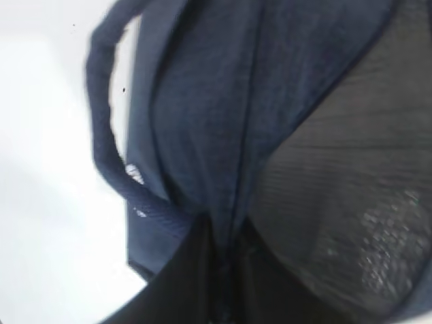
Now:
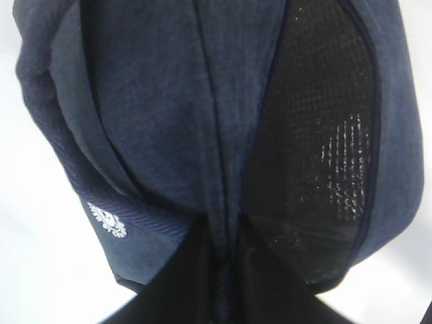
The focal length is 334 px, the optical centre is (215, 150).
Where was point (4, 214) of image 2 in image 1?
[58, 183]
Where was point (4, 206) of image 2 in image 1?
[59, 175]
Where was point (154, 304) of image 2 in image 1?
on the gripper
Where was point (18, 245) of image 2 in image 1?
[67, 213]
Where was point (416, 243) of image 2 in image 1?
out of view
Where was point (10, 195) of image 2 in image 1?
[66, 165]
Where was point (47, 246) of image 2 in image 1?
[95, 217]
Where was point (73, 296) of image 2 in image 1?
[113, 268]
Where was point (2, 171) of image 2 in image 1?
[62, 142]
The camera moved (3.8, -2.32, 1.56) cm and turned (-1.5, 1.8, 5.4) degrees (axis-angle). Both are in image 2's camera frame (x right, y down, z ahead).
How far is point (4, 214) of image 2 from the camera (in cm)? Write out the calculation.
Same point in image 1: (58, 183)
Lens distortion: small
With the camera's turn undone = (58, 183) rotated by (1.5, -1.8, -5.4) degrees = (49, 190)
Shift in x = 49 − 4 = 45 px
Pixels from centre = 49 − 215 = -166 px
Depth = (focal length × move right − pixels from centre × move ahead) / shift = (334 × 3.8 − (-166) × 1.56) / 45 = (1269.2 − (-258.96)) / 45 = 1528.16 / 45 = 34.0 cm
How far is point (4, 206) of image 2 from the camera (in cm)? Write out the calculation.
Same point in image 1: (59, 175)
Lens distortion: small
With the camera's turn undone = (59, 175) rotated by (1.5, -1.8, -5.4) degrees = (49, 182)
Shift in x = 49 − 4 = 45 px
Pixels from centre = 49 − 215 = -166 px
Depth = (focal length × move right − pixels from centre × move ahead) / shift = (334 × 3.8 − (-166) × 1.56) / 45 = (1269.2 − (-258.96)) / 45 = 1528.16 / 45 = 34.0 cm
